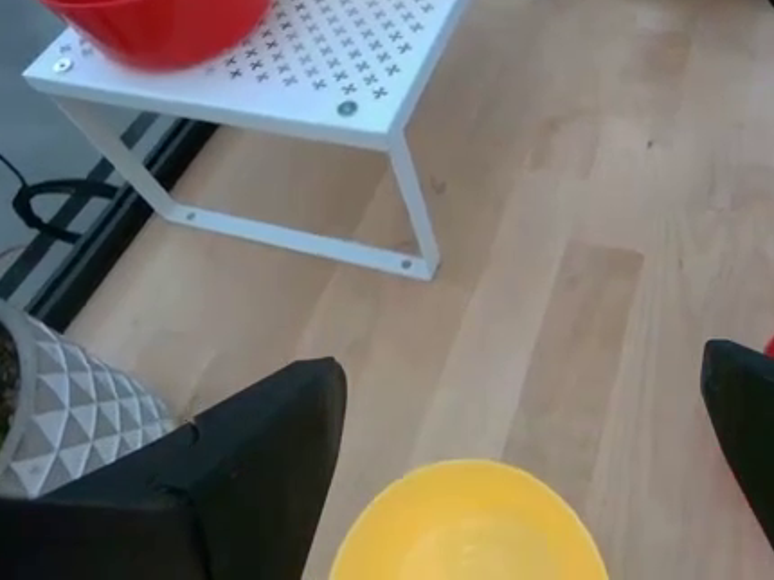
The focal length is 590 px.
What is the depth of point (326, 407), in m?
0.094
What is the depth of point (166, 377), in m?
0.355
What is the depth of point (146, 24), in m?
0.263
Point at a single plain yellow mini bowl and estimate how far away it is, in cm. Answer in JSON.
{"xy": [459, 521], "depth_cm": 28.2}
